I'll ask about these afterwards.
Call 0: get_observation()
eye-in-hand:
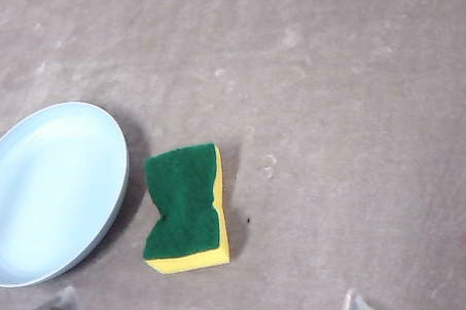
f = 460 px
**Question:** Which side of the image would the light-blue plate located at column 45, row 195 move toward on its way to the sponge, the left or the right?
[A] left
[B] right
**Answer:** [B] right

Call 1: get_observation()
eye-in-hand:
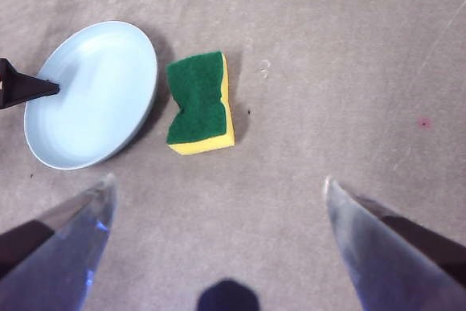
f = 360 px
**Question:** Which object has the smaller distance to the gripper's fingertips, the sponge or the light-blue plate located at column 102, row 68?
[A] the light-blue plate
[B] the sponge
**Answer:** [B] the sponge

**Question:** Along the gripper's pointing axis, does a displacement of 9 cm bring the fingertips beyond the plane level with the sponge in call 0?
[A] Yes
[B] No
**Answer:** [B] No

